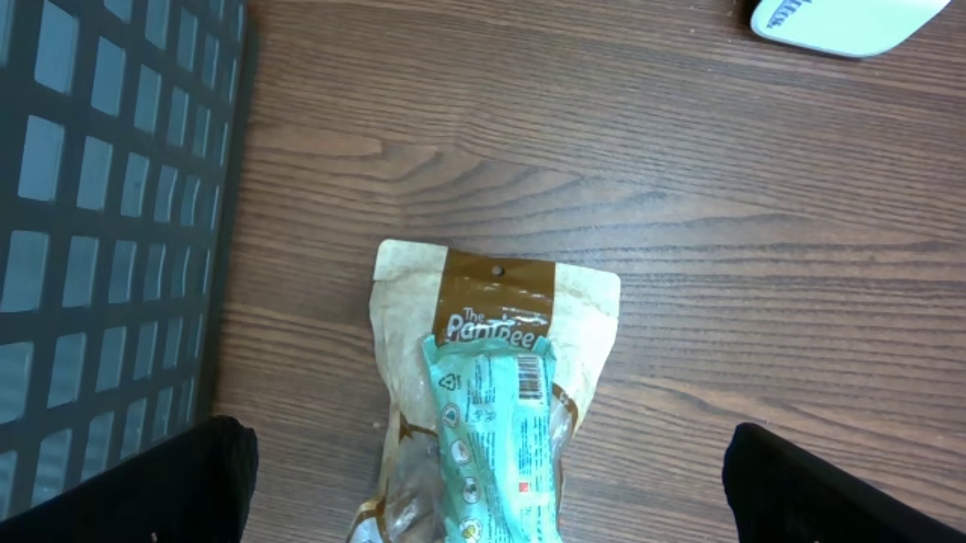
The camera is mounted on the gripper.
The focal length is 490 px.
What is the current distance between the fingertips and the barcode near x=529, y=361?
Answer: 18.3 centimetres
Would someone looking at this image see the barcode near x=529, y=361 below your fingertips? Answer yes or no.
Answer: no
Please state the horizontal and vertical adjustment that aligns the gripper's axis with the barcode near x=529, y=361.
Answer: right by 2.5 centimetres, then down by 9.4 centimetres
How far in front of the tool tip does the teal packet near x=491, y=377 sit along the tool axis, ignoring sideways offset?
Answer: 14.3 centimetres
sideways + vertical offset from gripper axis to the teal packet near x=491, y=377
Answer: right by 0.4 centimetres, then down by 9.6 centimetres
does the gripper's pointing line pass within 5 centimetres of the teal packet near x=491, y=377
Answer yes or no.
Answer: no
